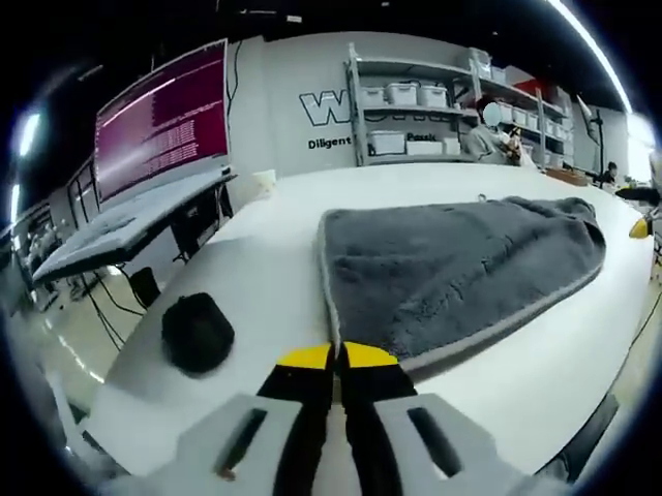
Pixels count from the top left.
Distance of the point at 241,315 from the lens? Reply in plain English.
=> Around 19.0 centimetres.
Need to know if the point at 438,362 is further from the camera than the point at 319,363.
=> yep
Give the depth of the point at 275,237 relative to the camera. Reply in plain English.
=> 35.5 centimetres, roughly.
